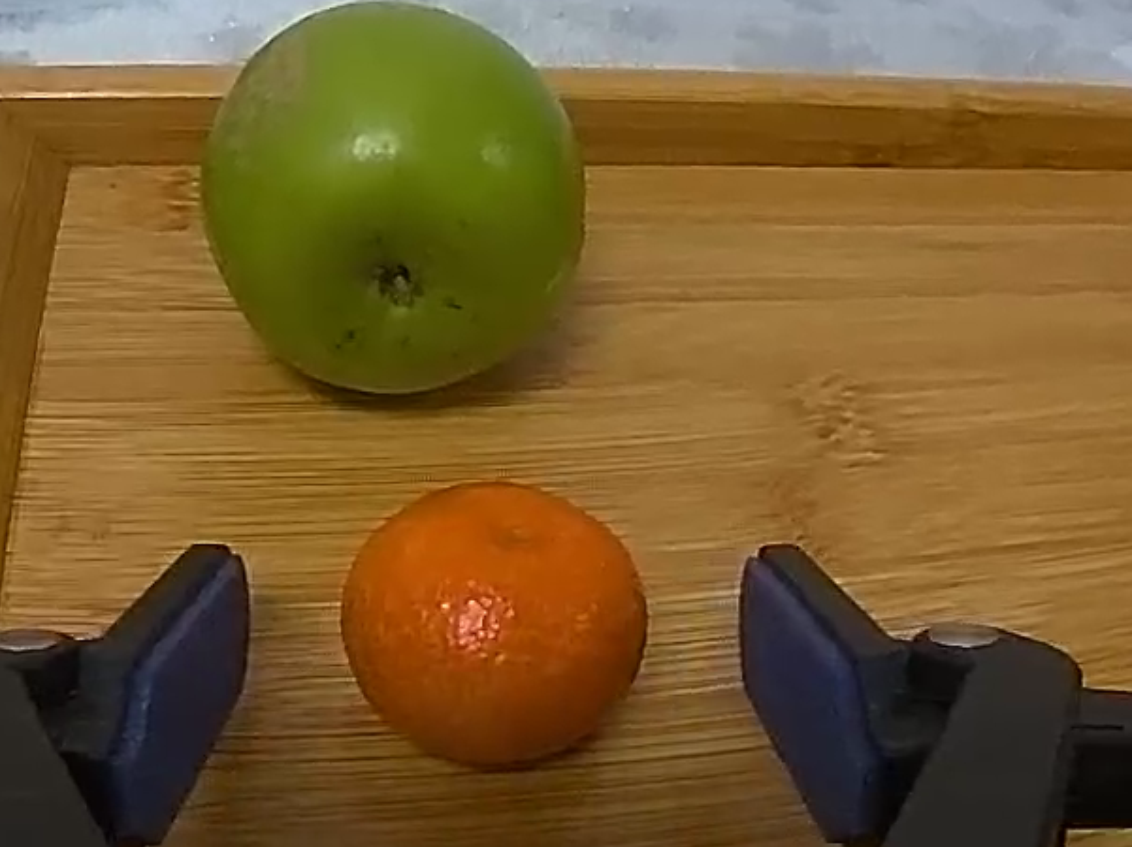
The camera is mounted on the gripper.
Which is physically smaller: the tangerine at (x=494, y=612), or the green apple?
the tangerine
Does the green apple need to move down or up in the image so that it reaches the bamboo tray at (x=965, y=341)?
down
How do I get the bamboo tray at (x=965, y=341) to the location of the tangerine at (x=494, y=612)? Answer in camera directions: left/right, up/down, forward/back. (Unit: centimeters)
left: 8.5 cm, down: 2.3 cm, back: 9.1 cm
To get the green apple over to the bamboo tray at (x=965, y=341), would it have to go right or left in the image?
right
